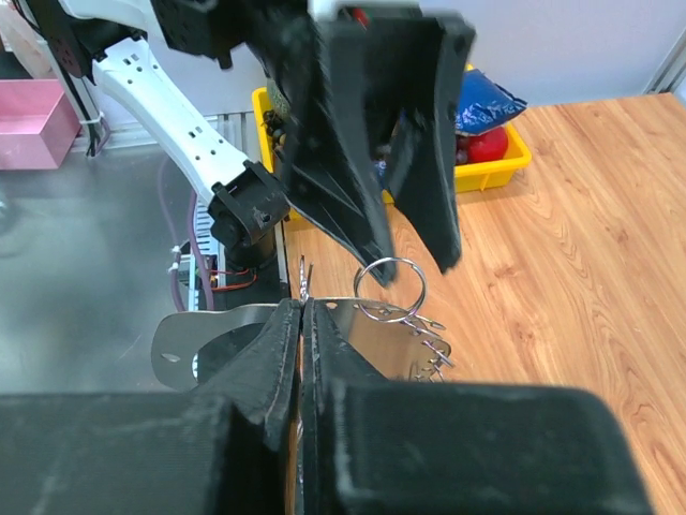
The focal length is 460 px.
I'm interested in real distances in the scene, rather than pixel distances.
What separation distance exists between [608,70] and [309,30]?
851mm

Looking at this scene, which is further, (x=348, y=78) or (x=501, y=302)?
(x=501, y=302)

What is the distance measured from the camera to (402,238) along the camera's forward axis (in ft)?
2.129

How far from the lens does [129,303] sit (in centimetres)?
57.0

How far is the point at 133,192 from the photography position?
0.680m

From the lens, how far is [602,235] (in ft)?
2.184

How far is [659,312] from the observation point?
23.58 inches

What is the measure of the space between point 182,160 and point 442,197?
0.347m

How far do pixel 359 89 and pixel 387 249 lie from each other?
0.074 metres

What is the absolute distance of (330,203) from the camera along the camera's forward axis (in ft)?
0.792

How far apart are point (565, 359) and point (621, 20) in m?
0.580

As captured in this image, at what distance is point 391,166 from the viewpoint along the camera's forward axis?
10.62 inches

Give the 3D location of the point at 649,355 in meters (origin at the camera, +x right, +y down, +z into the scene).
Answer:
(0.354, 0.114, 0.566)

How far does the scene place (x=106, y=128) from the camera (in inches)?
29.34

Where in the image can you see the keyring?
(422,294)

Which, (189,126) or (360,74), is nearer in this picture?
(360,74)

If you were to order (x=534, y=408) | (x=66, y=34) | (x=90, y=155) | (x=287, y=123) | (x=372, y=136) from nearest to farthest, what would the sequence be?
(x=534, y=408) → (x=287, y=123) → (x=372, y=136) → (x=66, y=34) → (x=90, y=155)

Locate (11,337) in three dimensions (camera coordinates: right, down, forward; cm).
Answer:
(-41.4, 10.0, 53.5)
